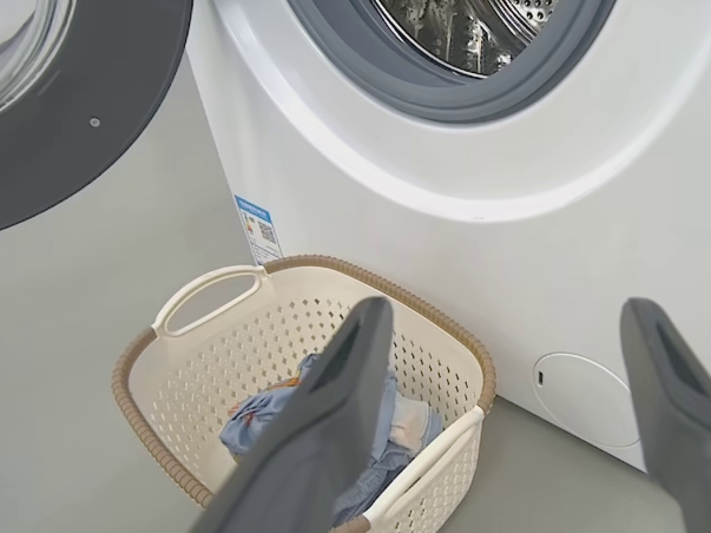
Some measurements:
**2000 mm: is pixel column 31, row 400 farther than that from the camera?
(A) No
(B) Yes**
A

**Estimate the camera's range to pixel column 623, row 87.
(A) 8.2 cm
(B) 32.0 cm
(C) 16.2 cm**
B

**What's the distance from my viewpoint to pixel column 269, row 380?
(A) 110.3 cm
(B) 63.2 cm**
B

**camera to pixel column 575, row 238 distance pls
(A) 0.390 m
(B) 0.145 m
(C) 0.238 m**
A

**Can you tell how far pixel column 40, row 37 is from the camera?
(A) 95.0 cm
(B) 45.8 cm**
B

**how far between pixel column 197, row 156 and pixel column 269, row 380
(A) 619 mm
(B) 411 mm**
A

